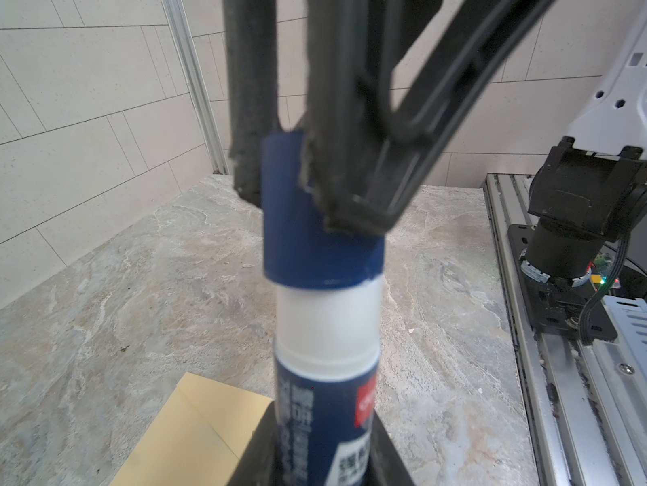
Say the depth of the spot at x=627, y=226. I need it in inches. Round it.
The spot at x=627, y=226 sits about 10in away.
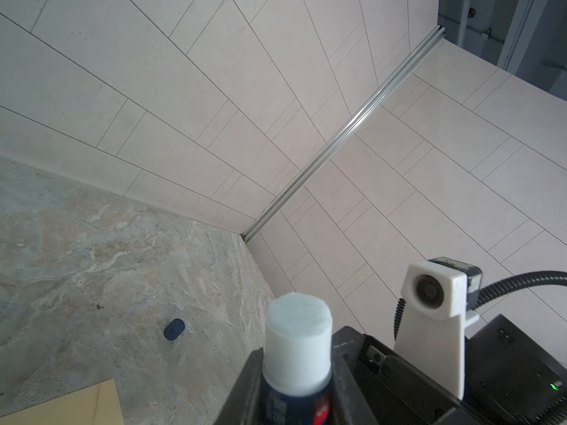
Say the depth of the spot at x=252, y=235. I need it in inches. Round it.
The spot at x=252, y=235 sits about 38in away.
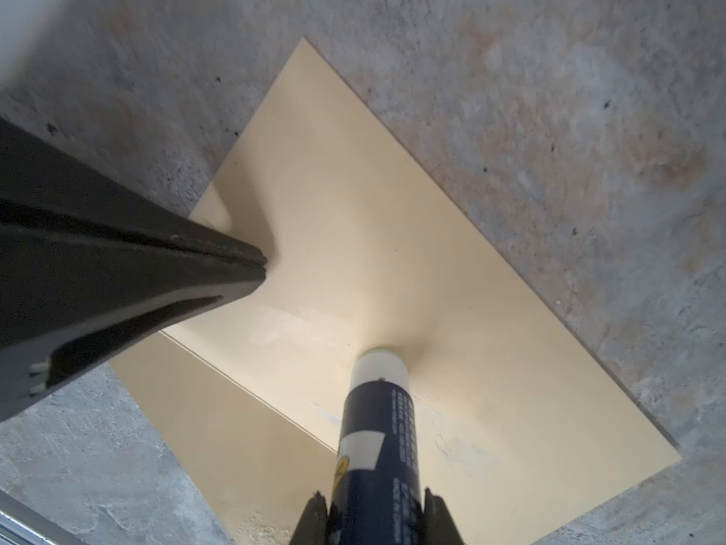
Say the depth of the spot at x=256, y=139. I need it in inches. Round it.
The spot at x=256, y=139 sits about 5in away.
